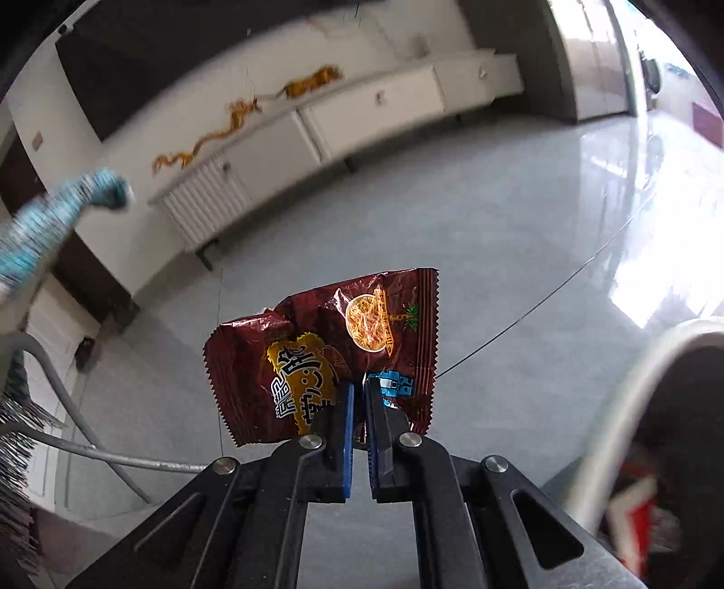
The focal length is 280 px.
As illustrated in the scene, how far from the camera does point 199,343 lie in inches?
29.76

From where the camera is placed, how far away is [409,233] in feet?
2.279

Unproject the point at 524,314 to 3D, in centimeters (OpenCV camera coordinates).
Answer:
(29.6, -0.2, 43.1)

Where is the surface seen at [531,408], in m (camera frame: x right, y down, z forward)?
(0.252, 0.135, 0.331)

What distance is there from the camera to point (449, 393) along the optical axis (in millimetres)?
403

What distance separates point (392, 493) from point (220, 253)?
50.68 inches

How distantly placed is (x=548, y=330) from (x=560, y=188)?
52.4 cm

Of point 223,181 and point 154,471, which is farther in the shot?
point 223,181

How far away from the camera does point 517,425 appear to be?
326 millimetres

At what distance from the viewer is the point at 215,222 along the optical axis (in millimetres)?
958

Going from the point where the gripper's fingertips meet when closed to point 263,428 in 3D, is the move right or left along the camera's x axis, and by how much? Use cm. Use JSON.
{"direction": "left", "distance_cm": 4.8}

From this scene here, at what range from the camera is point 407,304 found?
0.126 metres

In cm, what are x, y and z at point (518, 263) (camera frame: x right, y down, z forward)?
(33.6, -11.0, 50.2)

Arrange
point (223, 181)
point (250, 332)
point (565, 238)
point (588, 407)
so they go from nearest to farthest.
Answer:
point (250, 332) → point (588, 407) → point (565, 238) → point (223, 181)

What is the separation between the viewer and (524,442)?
306 millimetres

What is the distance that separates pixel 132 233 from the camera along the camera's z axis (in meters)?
1.039

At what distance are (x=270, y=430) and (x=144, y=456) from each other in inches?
30.82

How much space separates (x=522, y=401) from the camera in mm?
343

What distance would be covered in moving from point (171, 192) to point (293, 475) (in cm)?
112.9

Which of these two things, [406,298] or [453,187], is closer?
[406,298]

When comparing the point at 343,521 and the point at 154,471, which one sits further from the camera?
the point at 154,471

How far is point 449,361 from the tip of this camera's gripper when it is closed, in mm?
346

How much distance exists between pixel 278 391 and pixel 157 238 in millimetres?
1465

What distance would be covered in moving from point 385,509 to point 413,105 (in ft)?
4.315

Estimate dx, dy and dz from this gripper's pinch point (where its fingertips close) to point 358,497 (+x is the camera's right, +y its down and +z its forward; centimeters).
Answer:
(0.1, 23.1, 22.0)

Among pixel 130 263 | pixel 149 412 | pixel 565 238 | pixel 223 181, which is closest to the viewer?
pixel 565 238

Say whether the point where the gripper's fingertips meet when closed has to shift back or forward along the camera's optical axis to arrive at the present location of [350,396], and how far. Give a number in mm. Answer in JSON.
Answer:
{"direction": "back", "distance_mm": 21}
